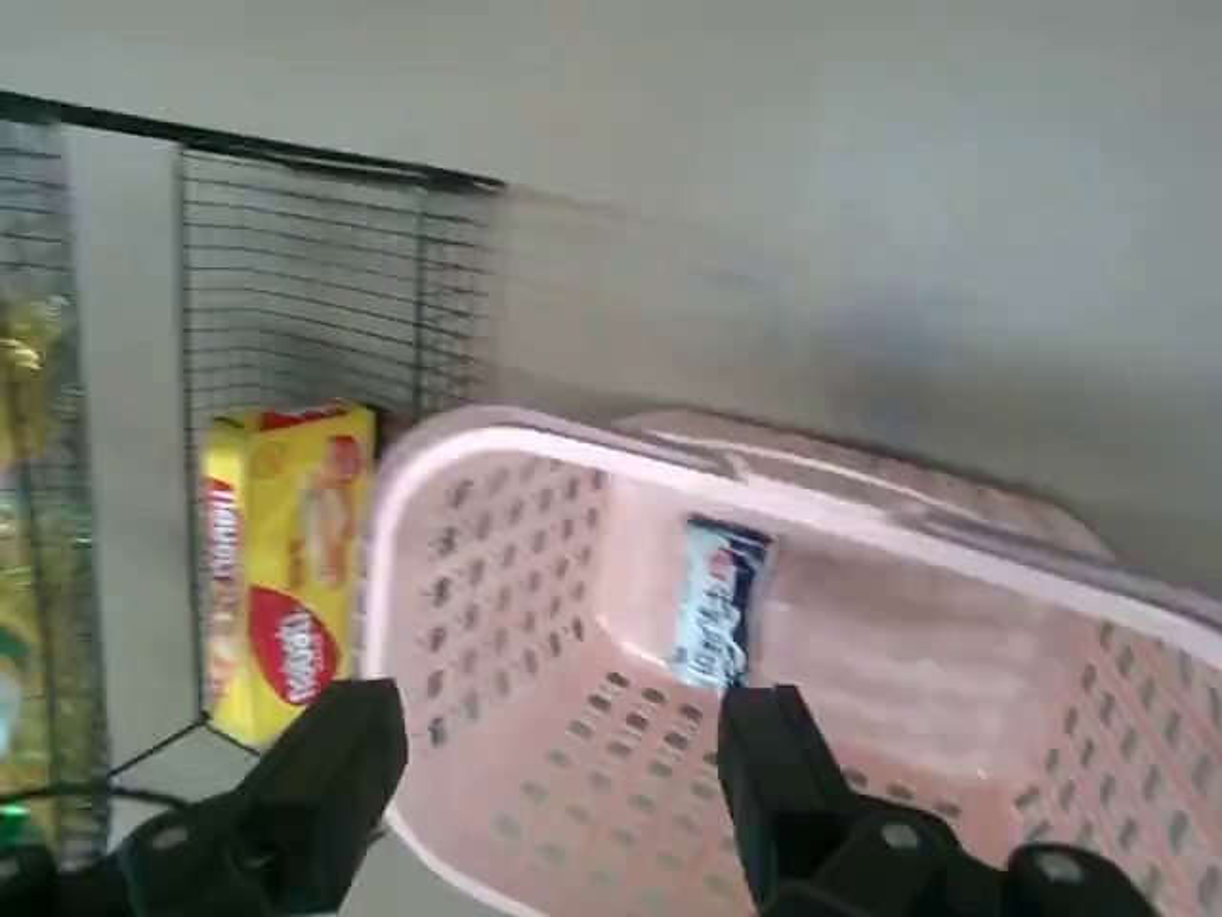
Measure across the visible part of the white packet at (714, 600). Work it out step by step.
Real size ≈ 8.8 cm
Edge pixels: (698, 685), (729, 526)
Size in the image = sqrt((729 - 698)^2 + (685 - 526)^2) = 162 px
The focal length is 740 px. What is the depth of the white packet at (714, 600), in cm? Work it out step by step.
Depth = focal length * real size / size in the image = 740 * 8.8 / 162 = 40.2 cm
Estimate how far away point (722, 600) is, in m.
0.376
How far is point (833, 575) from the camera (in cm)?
37.2
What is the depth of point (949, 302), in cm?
32.8
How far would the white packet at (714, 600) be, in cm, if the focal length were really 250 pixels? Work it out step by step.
Depth = focal length * real size / size in the image = 250 * 8.8 / 162 = 13.6 cm
